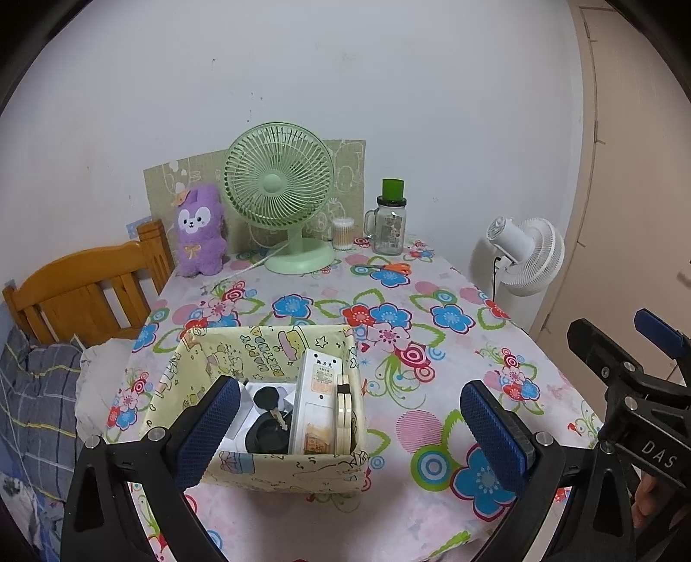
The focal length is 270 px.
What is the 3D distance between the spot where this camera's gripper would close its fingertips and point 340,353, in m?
0.169

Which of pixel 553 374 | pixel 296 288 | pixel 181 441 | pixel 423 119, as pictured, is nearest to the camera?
pixel 181 441

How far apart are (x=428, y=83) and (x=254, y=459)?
2.843ft

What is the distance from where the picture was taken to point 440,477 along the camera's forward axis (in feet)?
0.740

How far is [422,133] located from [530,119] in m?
0.501

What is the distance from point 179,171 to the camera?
51.5cm

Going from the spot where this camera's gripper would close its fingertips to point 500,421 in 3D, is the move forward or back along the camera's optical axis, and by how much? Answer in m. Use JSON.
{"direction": "back", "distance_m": 0.056}

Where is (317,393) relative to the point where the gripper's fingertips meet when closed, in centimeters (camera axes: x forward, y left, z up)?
(12.6, 3.1, -5.7)

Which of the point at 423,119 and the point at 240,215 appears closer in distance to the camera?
the point at 240,215

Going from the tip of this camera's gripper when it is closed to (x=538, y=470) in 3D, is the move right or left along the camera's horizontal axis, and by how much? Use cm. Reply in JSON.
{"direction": "right", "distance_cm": 5.2}

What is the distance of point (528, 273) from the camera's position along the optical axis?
0.702m

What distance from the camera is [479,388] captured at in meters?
0.095

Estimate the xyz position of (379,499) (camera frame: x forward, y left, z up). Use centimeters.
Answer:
(21.1, -3.1, -19.7)

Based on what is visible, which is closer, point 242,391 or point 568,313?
point 242,391

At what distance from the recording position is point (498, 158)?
2.328 feet

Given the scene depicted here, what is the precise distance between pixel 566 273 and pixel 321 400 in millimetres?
1356

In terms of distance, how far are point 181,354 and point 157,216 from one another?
21.15 inches

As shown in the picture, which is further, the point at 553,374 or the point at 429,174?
the point at 429,174

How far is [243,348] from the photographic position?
28.6 centimetres

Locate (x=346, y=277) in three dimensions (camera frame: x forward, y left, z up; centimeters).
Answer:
(56.4, 0.3, 5.2)

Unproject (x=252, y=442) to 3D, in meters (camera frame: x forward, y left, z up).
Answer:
(0.229, 0.096, -0.141)

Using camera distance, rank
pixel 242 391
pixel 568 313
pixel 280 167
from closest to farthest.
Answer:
1. pixel 242 391
2. pixel 280 167
3. pixel 568 313

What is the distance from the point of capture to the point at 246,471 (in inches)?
6.20

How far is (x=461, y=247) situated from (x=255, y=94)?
2.678 feet

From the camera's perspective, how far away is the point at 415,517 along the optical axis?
19.1 centimetres

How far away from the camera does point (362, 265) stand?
610 mm

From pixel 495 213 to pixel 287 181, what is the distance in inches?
30.59
